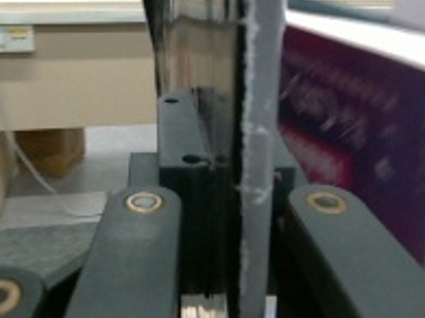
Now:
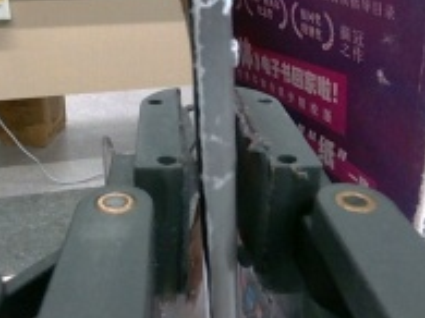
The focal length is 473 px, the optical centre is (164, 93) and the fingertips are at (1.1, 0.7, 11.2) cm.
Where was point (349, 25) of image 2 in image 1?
[353, 105]
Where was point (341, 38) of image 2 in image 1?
[343, 118]
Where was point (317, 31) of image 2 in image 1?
[319, 106]
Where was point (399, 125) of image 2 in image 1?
[402, 220]
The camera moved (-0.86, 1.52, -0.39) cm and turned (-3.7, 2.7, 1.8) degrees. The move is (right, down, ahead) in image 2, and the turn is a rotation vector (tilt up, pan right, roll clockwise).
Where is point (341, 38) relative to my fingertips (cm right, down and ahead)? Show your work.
Same point in image 1: (343, 118)
Lens distortion: small
Without the rotation = (343, 118) rotated by (3.7, -2.7, -1.8) degrees = (318, 82)
Disparity in y = 82 - 38 = 44 px
Pixels from centre = 82 - 93 = -11 px
Depth = (focal length × move down - pixels from centre × move ahead) / disparity = (473 × 1.52 - (-11) × (-0.39)) / 44 = (718.96 - 4.29) / 44 = 714.67 / 44 = 16.2 cm
Right of the camera = (x - centre x) × depth / focal length = (341 - 164) × 16.2 / 473 = 6.1 cm
Down from the camera = (y - centre y) × depth / focal length = (38 - 93) × 16.2 / 473 = -1.9 cm
Offset = (right, down, depth) - fingertips = (6.1, -1.9, 16.2) - (1.1, 0.7, 11.2) = (5.0, -2.6, 5.0) cm
If I closed now, would that point be between the fingertips? no
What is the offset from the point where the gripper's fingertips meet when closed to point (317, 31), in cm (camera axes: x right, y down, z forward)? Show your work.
Same point in image 1: (319, 106)
Lens distortion: small
Without the rotation = (319, 106) rotated by (3.7, -2.7, -1.8) degrees = (295, 71)
Disparity in y = 71 - 31 = 40 px
Pixels from centre = 71 - 93 = -22 px
Depth = (focal length × move down - pixels from centre × move ahead) / disparity = (473 × 1.52 - (-22) × (-0.39)) / 40 = (718.96 - 8.58) / 40 = 710.38 / 40 = 17.8 cm
Right of the camera = (x - centre x) × depth / focal length = (317 - 164) × 17.8 / 473 = 5.8 cm
Down from the camera = (y - centre y) × depth / focal length = (31 - 93) × 17.8 / 473 = -2.3 cm
Offset = (right, down, depth) - fingertips = (5.8, -2.3, 17.8) - (1.1, 0.7, 11.2) = (4.7, -3.0, 6.6) cm
If I closed now, would that point be between the fingertips? no
